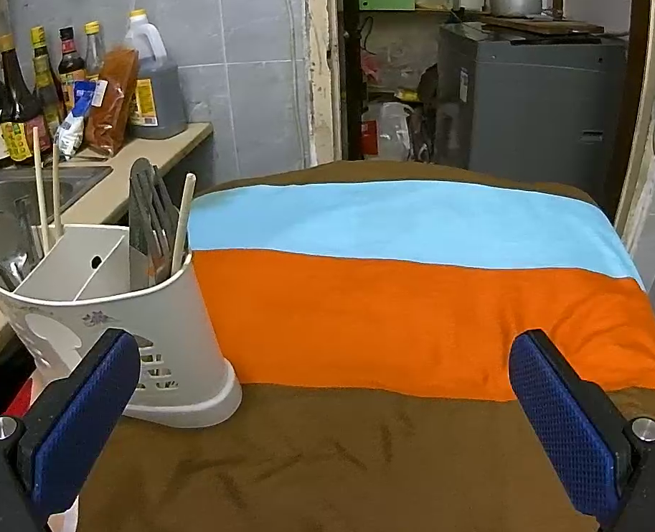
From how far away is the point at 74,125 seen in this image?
0.714 metres

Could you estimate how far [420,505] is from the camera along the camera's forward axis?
0.753 feet

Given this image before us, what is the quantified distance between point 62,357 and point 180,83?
698mm

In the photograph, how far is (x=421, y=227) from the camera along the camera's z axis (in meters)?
0.462

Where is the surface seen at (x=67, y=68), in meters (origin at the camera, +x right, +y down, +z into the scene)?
(-0.551, -0.396, 0.739)

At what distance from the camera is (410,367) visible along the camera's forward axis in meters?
0.325

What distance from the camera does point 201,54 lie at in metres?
0.757

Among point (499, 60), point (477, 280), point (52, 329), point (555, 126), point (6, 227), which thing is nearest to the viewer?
point (52, 329)

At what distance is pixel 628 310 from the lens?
35.1cm

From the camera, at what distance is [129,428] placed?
280 mm

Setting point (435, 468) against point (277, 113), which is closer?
point (435, 468)

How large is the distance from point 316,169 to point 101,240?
1.253 feet

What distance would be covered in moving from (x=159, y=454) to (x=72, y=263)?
5.92 inches

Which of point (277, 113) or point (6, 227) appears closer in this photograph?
point (6, 227)

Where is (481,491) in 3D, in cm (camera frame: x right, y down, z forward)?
(9.2, 13.9, 23.2)

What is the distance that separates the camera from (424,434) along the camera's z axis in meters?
0.274

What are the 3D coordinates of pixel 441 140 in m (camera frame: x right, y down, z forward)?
(0.427, -0.459, 1.554)

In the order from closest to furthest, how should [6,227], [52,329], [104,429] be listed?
[104,429], [52,329], [6,227]

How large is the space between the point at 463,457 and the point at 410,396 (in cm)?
6.3

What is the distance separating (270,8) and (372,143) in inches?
41.24

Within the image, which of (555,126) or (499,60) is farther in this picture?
(555,126)

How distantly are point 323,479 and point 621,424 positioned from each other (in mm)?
214

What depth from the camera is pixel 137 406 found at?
277 millimetres
